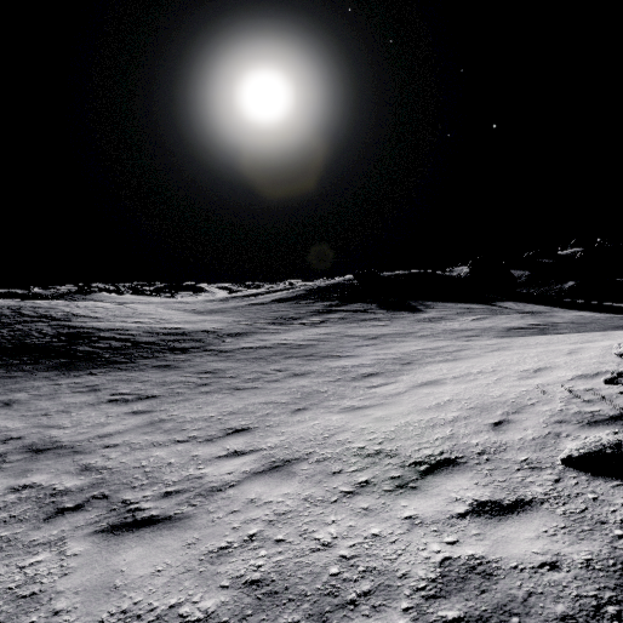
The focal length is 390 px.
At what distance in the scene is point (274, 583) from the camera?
3124mm

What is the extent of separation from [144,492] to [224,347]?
11021mm

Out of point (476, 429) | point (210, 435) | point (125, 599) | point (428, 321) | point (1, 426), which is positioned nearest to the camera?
point (125, 599)

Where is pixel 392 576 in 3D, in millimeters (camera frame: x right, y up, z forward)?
(606, -1961, 2890)

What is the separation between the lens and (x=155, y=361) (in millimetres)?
14592

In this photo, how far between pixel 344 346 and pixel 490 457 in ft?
35.8

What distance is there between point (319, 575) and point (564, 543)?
1845 mm

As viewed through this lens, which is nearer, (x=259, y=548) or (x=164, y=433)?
(x=259, y=548)

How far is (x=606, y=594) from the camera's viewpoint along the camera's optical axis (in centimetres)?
232

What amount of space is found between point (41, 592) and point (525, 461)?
4.83 metres

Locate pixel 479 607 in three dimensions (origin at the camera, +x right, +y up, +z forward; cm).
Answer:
(108, -190, 247)

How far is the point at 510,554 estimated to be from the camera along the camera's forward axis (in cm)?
279

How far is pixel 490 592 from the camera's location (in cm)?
255

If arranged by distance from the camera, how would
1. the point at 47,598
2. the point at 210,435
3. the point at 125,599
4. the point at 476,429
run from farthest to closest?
the point at 210,435 > the point at 476,429 > the point at 47,598 > the point at 125,599

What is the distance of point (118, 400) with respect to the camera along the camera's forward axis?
1037 centimetres

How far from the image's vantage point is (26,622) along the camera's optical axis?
3434mm

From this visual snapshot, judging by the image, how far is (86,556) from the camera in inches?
165

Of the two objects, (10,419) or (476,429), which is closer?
(476,429)

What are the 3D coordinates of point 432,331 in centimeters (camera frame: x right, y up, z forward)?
(533, -91, 1667)

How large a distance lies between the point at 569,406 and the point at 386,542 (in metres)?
3.54

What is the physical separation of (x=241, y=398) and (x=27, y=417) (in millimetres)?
4942

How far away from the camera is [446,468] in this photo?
14.2 ft

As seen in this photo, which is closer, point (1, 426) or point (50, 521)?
point (50, 521)
